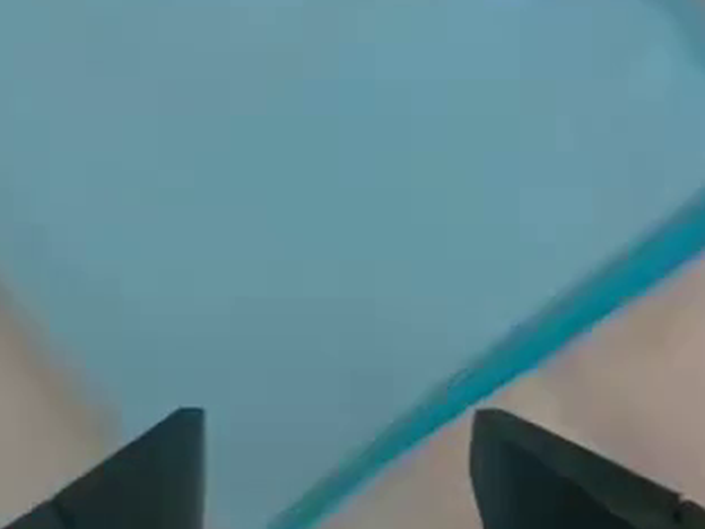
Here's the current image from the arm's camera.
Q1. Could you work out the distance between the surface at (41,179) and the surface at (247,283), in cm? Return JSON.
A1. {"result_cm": 6.0}

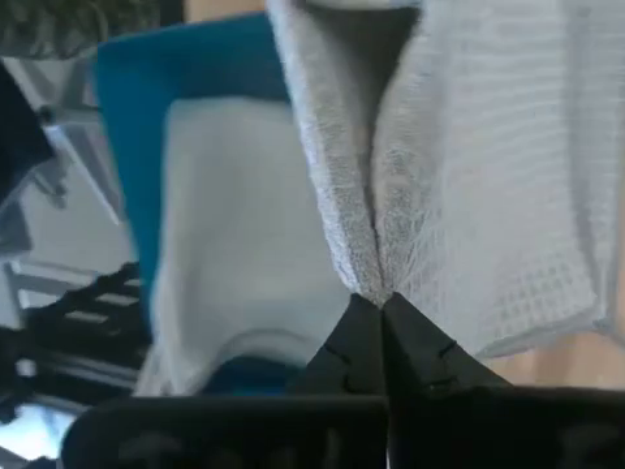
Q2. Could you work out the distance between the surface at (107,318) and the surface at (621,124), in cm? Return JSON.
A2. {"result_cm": 44.8}

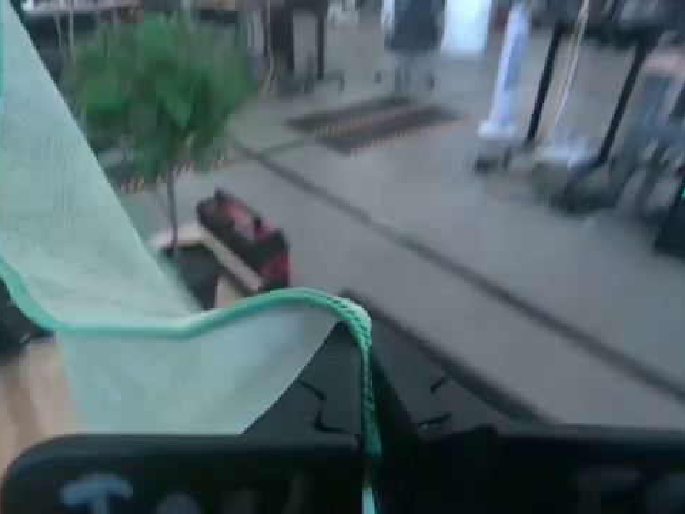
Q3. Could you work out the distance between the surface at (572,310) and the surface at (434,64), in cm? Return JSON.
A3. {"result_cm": 395.6}

